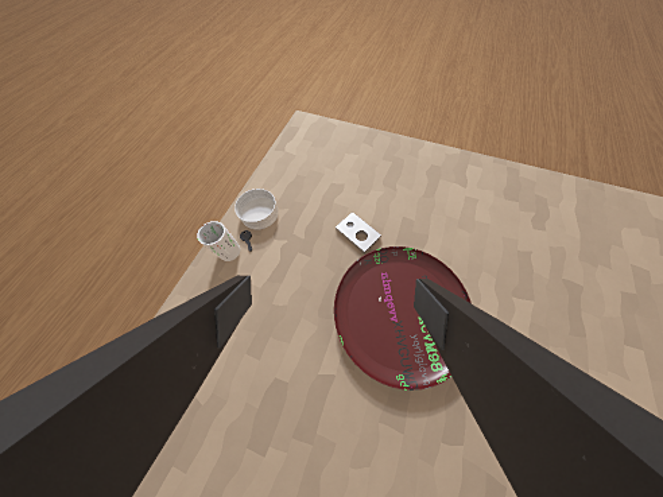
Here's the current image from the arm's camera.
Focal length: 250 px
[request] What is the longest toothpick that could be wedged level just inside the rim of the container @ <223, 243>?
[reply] 3.6 centimetres
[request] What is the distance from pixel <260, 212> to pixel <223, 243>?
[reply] 10.8 centimetres
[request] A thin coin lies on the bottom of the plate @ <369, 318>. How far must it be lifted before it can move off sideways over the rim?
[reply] 1.5 centimetres
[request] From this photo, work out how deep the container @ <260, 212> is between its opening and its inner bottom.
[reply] 2.5 centimetres
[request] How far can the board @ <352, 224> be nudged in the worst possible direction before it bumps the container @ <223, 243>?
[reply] 16.6 centimetres
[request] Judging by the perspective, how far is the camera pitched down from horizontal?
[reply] 65°
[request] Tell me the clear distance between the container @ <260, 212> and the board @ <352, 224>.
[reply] 11.1 centimetres
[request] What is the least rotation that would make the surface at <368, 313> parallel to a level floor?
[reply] 0°
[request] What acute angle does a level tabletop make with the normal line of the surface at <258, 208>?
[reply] 90°
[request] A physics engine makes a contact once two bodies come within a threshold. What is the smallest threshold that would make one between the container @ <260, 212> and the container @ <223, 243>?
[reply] 3.2 centimetres
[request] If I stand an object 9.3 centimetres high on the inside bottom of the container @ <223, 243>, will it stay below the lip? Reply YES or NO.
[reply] NO
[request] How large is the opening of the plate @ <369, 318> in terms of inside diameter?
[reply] 20.0 centimetres
